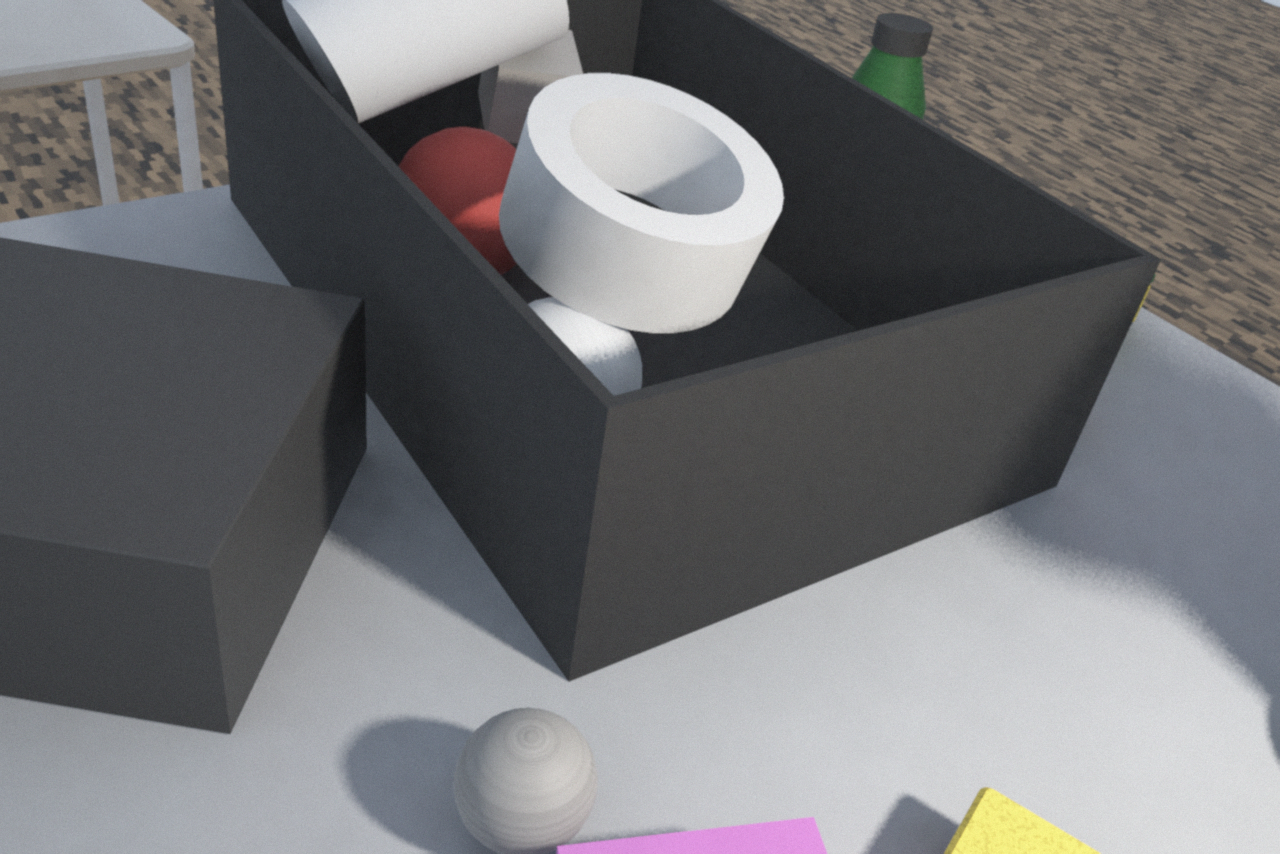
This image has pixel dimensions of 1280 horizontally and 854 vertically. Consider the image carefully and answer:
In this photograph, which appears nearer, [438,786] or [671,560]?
[438,786]

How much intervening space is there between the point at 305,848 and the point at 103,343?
18.5 cm

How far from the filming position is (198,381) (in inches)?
15.33

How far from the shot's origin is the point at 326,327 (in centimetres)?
42.5

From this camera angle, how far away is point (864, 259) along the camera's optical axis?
59.8cm

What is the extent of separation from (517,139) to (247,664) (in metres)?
0.325

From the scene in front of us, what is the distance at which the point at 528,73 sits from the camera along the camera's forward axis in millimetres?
571

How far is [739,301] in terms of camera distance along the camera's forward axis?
623 millimetres

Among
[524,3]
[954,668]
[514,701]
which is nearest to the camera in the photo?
[514,701]

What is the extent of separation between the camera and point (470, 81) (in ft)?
2.219

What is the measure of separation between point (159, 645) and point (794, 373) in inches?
8.35

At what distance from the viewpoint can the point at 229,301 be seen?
430 millimetres

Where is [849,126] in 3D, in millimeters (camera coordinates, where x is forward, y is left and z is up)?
(584, -106, 152)

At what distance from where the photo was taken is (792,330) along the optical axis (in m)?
0.607

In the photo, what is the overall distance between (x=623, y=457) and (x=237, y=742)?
0.506 feet

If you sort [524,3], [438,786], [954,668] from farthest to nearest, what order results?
[524,3]
[954,668]
[438,786]

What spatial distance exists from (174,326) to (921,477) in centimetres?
28.7

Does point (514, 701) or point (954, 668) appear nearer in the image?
point (514, 701)

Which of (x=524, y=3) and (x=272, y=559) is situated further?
(x=524, y=3)

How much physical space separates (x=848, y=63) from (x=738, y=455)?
321.3 cm

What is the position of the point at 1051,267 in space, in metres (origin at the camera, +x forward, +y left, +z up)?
(0.501, -0.178, 0.069)

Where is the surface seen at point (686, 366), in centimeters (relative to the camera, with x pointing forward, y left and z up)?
(56.7, -2.3, 3.0)

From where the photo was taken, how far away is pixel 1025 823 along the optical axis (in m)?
0.352
